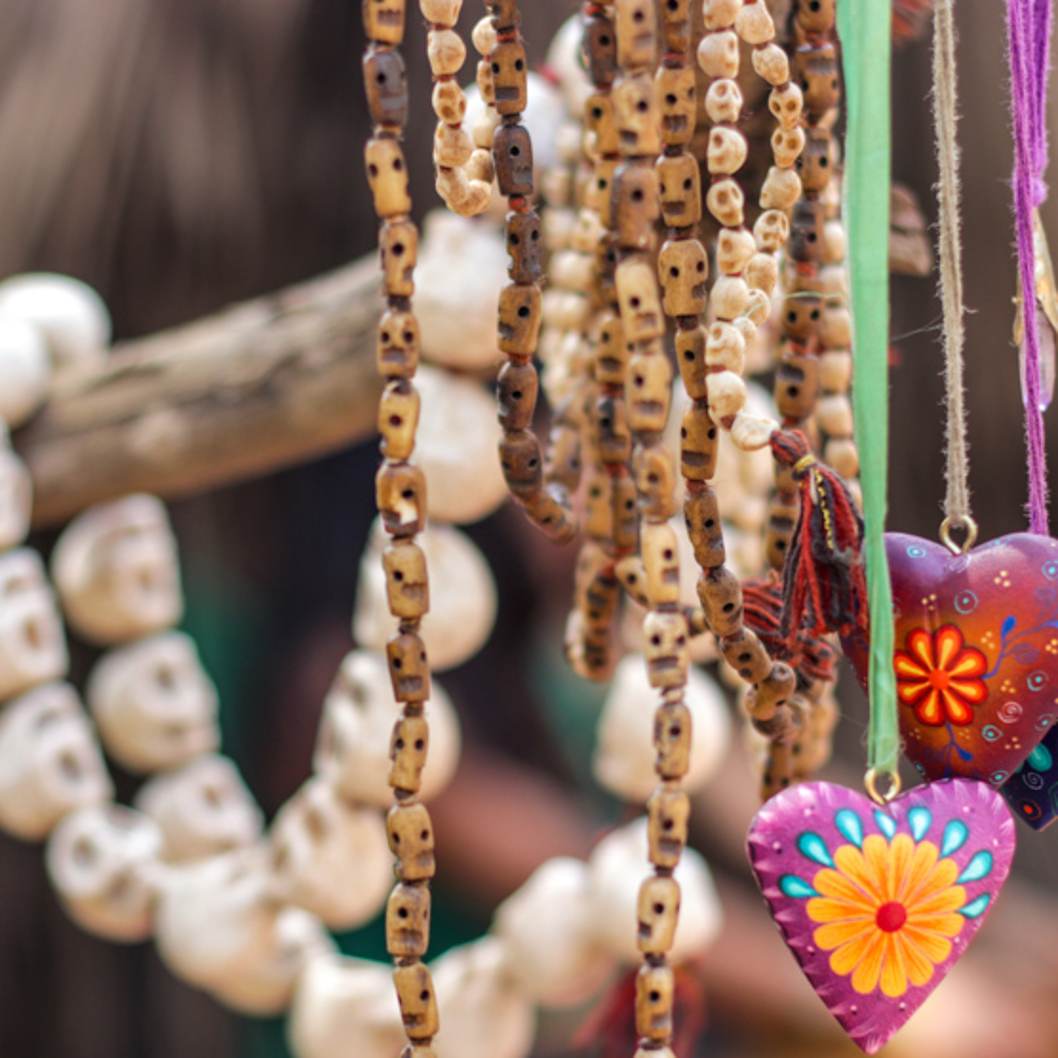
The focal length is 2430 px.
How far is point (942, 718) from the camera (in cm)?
46.9
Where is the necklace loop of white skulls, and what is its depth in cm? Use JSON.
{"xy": [168, 706], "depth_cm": 69.2}
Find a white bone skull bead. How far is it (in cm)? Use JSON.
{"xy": [459, 292], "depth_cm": 57.4}
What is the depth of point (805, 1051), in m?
0.940
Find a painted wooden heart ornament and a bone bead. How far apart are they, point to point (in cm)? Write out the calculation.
Painted wooden heart ornament: pixel (880, 891), depth ≈ 45.6 cm
Bone bead: pixel (372, 733), depth ≈ 60.5 cm
Gap in the image plane ≈ 10.6 cm
Depth gap = 60.5 − 45.6 = 14.9 cm
Straight-line distance = √(gap in the image plane² + depth gap²) = √(10.6² + 14.9²) = 18.3 cm
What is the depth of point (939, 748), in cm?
47.2
